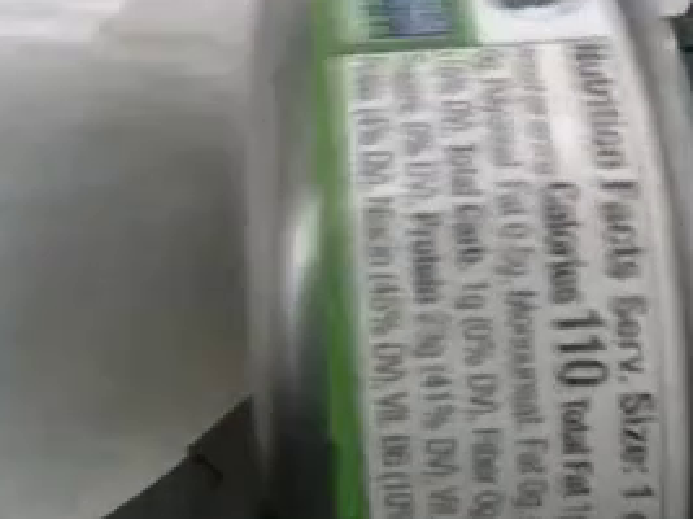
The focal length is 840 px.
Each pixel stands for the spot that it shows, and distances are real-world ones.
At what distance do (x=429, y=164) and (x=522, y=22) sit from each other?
0.058 feet

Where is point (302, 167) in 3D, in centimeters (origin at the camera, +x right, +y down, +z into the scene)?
(-0.3, -0.7, 6.5)

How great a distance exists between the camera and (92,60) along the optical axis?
0.358 ft

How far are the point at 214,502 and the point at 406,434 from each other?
0.017 m

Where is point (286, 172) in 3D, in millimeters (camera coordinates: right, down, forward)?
(-5, -7, 65)

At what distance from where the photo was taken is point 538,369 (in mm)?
61

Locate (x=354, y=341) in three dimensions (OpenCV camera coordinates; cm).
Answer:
(0.1, 0.6, 6.1)

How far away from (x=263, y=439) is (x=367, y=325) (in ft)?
0.040

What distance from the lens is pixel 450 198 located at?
63 mm

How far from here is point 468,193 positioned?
0.208ft

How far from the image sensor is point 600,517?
61mm

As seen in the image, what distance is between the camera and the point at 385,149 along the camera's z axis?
0.065 metres

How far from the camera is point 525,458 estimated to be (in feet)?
0.197

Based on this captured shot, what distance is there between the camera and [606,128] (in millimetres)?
66

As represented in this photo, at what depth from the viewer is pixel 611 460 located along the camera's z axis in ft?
0.198

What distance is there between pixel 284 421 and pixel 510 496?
0.056 feet

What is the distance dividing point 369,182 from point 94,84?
0.196 ft
